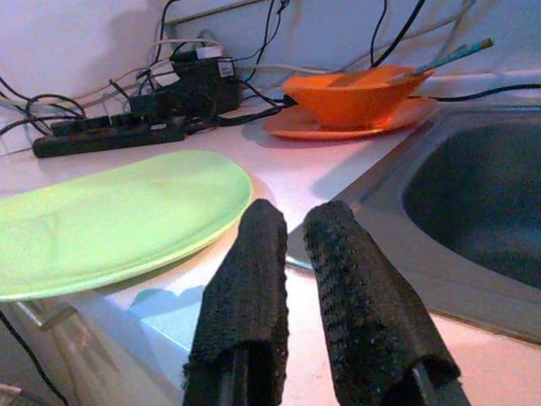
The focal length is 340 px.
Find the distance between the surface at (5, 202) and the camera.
309 mm
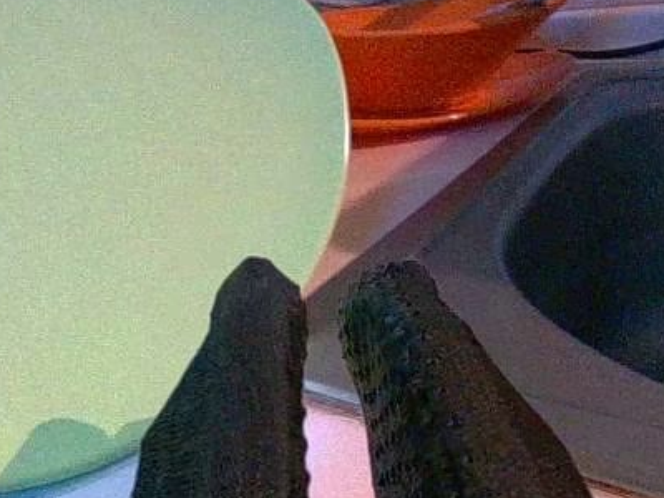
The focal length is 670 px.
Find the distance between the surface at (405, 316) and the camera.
83 mm
